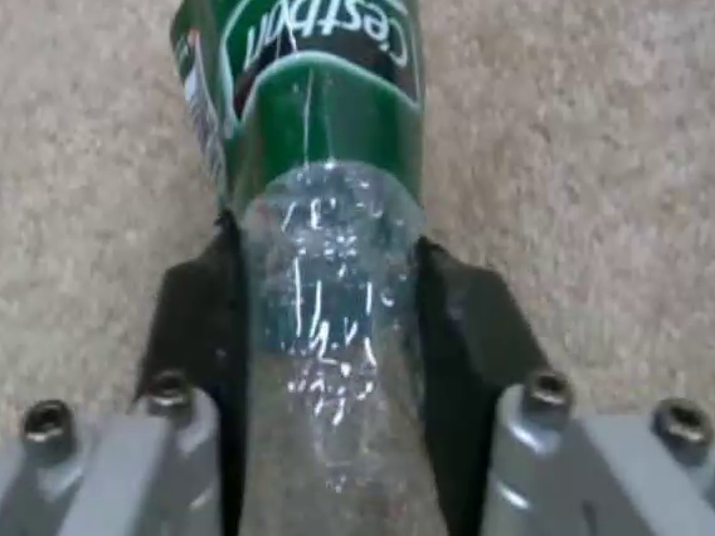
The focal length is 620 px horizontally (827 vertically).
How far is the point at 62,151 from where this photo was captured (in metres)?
0.17

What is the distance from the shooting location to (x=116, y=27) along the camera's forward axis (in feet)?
0.63

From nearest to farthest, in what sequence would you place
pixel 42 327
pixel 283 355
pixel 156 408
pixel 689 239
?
pixel 156 408
pixel 283 355
pixel 42 327
pixel 689 239

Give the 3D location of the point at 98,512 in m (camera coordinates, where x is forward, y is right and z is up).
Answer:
(0.060, -0.027, -0.019)

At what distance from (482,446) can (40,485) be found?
0.194 ft

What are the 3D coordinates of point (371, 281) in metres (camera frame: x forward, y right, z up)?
(0.108, 0.002, -0.002)

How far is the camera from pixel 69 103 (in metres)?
0.18

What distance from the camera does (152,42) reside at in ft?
0.63

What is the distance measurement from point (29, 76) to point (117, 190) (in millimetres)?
49

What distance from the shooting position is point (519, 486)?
85mm

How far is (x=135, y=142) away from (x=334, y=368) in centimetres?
10.2

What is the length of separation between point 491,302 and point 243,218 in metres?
0.04

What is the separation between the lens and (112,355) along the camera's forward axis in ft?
0.48

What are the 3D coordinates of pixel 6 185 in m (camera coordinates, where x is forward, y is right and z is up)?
(0.164, -0.101, 0.018)

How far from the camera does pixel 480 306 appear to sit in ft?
0.33

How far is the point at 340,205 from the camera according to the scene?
0.355ft

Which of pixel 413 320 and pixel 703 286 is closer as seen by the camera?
pixel 413 320

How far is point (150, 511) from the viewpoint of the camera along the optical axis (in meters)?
0.07

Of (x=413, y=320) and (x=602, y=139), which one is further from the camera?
(x=602, y=139)

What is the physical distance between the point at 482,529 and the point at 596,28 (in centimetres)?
15.5

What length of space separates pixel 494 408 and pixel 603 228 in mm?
104

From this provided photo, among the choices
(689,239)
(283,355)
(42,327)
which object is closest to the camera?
(283,355)

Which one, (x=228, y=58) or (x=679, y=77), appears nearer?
(x=228, y=58)
